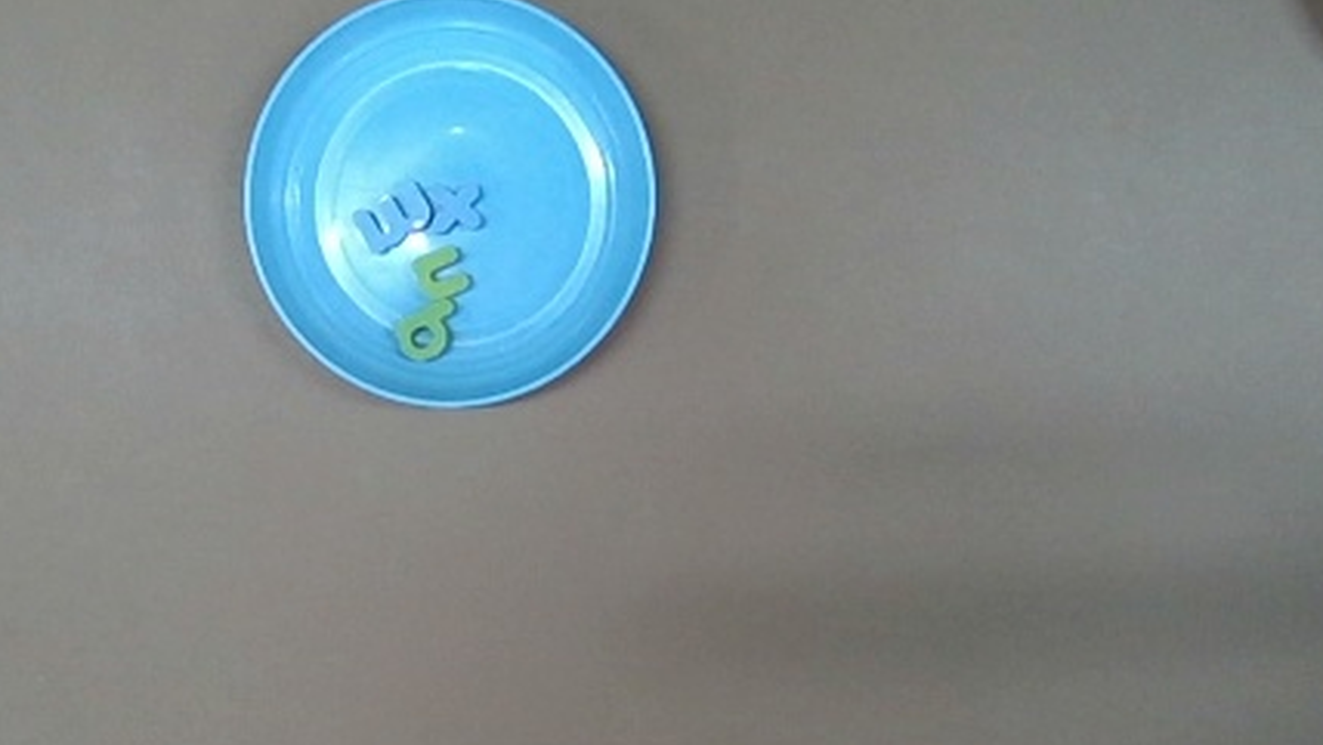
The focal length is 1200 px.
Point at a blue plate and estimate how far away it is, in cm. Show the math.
Pixel: (449, 171)
Edges: (248, 197), (653, 197)
Size in the image = 653 − 248 = 405 px
Physical size ≈ 19.7 cm
Distance = focal length × physical size ÷ size in the image = 1200 × 19.7 ÷ 405 = 58.4 cm
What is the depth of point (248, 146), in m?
0.600
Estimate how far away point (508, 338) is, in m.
0.596
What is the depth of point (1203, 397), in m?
0.597
